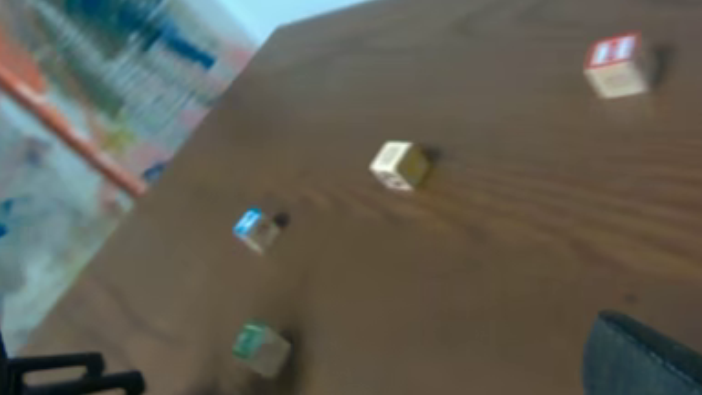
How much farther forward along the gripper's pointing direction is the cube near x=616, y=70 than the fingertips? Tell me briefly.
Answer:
30.7 cm forward.
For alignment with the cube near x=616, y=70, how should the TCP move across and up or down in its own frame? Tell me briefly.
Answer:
Move 21.8 cm to the right and 4.7 cm down.
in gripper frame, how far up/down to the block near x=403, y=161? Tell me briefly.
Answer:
Move the gripper 14.6 cm down.
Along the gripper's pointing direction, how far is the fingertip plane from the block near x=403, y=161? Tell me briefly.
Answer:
36.9 cm forward.
